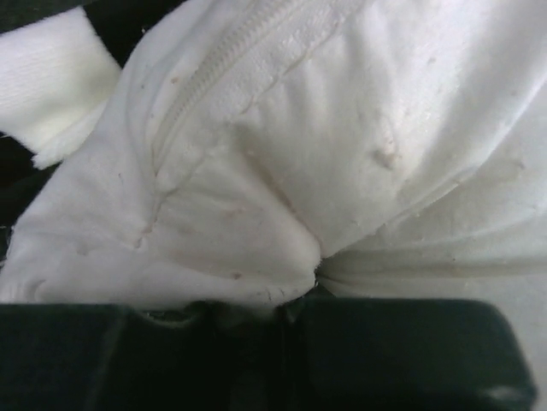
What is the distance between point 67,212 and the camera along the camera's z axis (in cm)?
8.7

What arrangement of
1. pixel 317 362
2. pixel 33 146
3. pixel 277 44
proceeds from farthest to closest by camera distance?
pixel 33 146
pixel 277 44
pixel 317 362

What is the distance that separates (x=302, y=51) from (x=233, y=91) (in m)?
0.018

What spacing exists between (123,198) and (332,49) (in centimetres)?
6.3

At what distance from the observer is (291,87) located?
78 millimetres

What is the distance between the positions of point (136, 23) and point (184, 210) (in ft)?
0.314

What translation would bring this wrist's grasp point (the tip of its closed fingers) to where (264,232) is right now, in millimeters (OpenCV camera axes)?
(6, -11, -69)

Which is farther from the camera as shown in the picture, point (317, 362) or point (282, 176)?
point (282, 176)

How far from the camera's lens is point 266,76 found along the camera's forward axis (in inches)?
3.03

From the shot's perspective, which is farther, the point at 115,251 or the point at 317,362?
the point at 115,251

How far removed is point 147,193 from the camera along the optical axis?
0.084 meters

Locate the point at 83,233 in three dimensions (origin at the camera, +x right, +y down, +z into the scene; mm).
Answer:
(-49, 6, 85)

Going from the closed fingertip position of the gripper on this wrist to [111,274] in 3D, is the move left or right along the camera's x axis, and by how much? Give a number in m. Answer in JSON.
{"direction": "left", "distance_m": 0.032}

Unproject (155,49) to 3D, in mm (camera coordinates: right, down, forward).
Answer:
(-31, -41, 87)

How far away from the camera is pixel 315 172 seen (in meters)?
0.082

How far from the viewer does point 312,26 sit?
0.078m

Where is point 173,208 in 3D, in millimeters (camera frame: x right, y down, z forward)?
(-24, 0, 82)

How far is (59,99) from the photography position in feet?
0.428

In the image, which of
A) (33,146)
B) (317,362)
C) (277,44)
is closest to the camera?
(317,362)

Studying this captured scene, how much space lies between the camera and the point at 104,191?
86 mm

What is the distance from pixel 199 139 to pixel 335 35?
0.131 ft

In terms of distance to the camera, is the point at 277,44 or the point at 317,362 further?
the point at 277,44

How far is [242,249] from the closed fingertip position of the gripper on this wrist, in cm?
7.0

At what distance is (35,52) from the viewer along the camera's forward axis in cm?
12.3

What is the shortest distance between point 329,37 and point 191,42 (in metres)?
0.033
